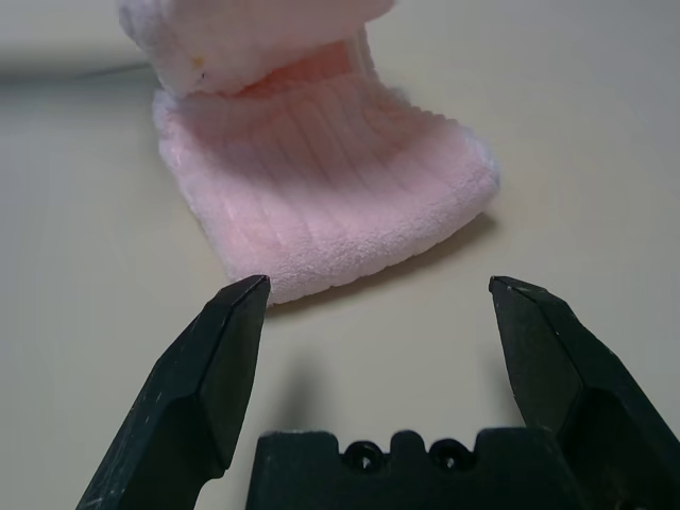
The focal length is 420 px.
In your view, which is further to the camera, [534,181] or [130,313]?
[534,181]

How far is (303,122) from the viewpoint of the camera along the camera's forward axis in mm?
223

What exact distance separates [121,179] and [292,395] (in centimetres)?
14.5

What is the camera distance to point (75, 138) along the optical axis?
0.230 meters

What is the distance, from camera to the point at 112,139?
23.1cm

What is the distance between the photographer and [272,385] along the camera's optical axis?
14.3 cm

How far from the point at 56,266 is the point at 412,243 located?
0.149 meters

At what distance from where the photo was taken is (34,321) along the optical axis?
15.3 cm

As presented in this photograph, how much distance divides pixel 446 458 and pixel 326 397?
8.4 centimetres

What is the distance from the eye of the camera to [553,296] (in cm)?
10.3

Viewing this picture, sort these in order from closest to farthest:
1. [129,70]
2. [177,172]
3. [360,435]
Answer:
[360,435] → [177,172] → [129,70]

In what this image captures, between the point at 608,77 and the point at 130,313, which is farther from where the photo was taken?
the point at 608,77

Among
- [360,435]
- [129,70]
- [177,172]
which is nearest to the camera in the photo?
[360,435]

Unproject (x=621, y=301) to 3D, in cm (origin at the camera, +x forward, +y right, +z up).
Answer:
(17.8, 12.3, -1.9)

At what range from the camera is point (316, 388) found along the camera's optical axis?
0.469 ft

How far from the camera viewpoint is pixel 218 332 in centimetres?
9.2

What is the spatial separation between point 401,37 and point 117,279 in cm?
31.3

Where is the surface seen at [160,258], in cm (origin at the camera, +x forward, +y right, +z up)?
(17.7, -7.4, -0.1)

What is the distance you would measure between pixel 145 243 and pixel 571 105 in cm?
29.6

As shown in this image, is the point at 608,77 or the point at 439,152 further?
the point at 608,77

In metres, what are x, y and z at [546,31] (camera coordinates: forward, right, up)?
(0.395, 0.202, 0.215)

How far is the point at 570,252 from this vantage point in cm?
19.6

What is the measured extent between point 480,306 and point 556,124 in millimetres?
175
